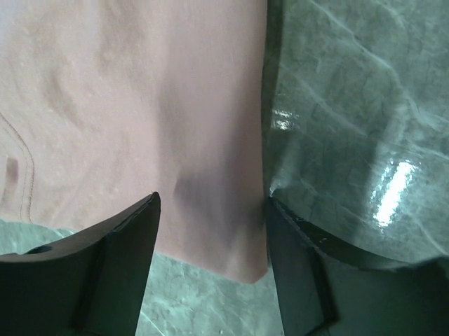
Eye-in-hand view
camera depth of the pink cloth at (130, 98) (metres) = 0.159
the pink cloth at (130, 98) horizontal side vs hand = left
